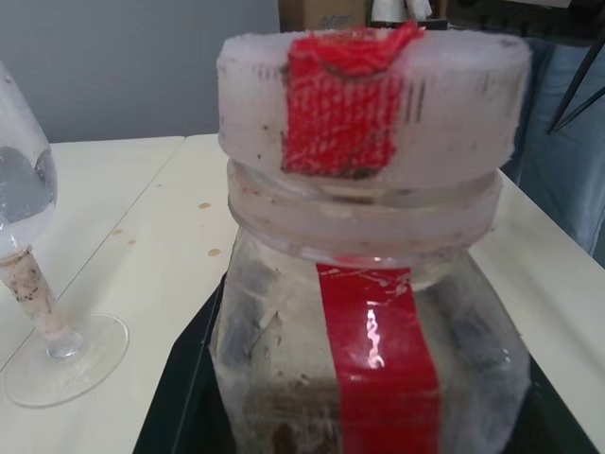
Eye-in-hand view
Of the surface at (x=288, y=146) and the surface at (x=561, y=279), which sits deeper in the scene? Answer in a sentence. Between the surface at (x=288, y=146) and the surface at (x=561, y=279), the more distant from the lens is the surface at (x=561, y=279).
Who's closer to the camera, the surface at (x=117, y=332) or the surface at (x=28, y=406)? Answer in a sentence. The surface at (x=117, y=332) and the surface at (x=28, y=406) differ in depth, and the closer of them is the surface at (x=28, y=406).
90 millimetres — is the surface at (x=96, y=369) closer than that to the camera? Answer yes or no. No
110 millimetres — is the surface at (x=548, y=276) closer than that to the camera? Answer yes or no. No
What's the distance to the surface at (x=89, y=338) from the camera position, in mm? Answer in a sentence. From the lens, the surface at (x=89, y=338) is about 238 millimetres away.
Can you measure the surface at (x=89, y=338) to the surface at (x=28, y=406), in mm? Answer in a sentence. Measured in 3D, the distance from the surface at (x=89, y=338) to the surface at (x=28, y=406) is 47 millimetres.
